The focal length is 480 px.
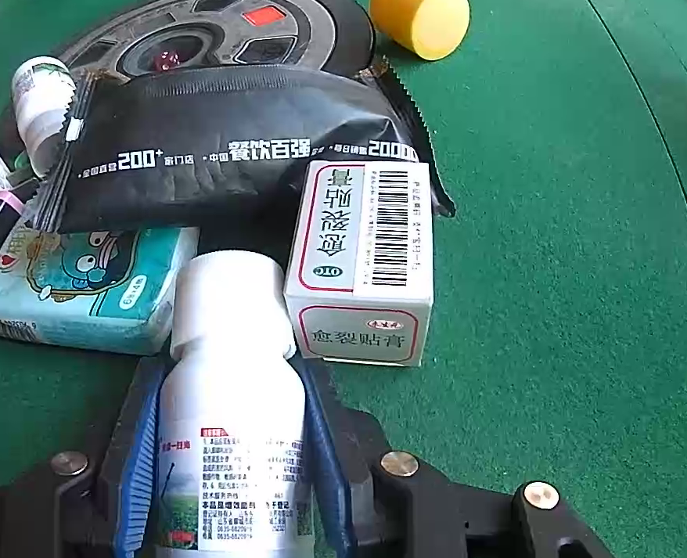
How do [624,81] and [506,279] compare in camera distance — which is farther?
[624,81]

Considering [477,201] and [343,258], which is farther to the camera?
[477,201]

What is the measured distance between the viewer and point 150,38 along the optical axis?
255mm

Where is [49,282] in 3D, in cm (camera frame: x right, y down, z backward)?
(-9.3, 0.2, -13.3)

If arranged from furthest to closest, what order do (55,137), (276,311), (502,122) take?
(502,122) → (55,137) → (276,311)

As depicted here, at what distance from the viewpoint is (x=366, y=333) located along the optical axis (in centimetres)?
11.8

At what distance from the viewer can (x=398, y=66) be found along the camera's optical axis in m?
0.216

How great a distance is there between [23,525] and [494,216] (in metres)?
0.159

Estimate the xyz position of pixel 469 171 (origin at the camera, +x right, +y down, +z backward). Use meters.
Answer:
(0.049, -0.039, -0.175)

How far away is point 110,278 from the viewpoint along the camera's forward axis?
5.26 inches

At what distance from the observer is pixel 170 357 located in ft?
0.362

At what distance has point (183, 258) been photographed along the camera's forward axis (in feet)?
0.456

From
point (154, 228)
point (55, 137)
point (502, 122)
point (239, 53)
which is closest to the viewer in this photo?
point (154, 228)

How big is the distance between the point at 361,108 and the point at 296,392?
89mm

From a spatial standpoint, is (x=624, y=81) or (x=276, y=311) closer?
(x=276, y=311)

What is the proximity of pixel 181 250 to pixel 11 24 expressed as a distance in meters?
0.401

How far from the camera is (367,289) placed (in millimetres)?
109

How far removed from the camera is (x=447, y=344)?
0.138 meters

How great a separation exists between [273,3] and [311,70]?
162 mm

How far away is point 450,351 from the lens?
13.6cm

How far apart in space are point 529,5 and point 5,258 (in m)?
0.317

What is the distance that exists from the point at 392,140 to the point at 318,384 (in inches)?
3.12

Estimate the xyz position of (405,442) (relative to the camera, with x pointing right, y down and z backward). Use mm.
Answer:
(18, 43, -122)
